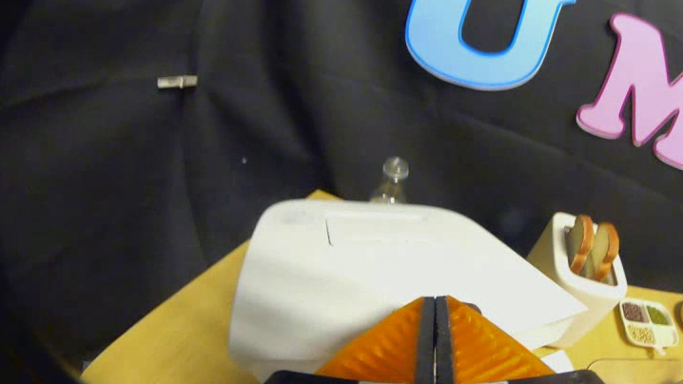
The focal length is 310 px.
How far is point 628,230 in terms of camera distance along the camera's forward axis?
46.0 centimetres

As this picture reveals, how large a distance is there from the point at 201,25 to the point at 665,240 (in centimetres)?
129.9

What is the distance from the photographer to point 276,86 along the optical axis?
2.098ft

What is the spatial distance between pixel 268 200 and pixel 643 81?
91.8cm

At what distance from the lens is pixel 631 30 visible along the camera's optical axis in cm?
29.7

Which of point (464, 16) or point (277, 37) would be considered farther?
point (277, 37)

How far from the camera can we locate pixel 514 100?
0.474m

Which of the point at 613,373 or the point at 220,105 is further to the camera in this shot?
the point at 220,105

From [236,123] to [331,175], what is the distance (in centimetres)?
28.1

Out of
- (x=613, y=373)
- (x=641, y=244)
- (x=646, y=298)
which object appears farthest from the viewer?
(x=641, y=244)

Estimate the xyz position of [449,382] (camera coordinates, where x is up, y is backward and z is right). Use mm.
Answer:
(-69, -73, 27)

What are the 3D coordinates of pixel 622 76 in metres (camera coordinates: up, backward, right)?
(0.252, -0.352, 0.519)

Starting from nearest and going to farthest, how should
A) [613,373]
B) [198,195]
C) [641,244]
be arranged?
1. [613,373]
2. [641,244]
3. [198,195]

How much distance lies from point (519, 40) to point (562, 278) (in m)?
0.477

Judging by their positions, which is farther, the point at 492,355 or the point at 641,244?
the point at 641,244

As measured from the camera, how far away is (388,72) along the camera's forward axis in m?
0.542

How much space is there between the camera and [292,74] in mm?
612

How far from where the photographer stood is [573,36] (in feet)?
1.217

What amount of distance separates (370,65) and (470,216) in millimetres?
413

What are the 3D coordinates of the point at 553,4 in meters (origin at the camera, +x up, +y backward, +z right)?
(0.404, -0.358, 0.364)

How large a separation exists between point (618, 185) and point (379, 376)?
673mm

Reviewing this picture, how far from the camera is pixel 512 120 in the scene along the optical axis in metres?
0.491

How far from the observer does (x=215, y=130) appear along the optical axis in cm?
71.4
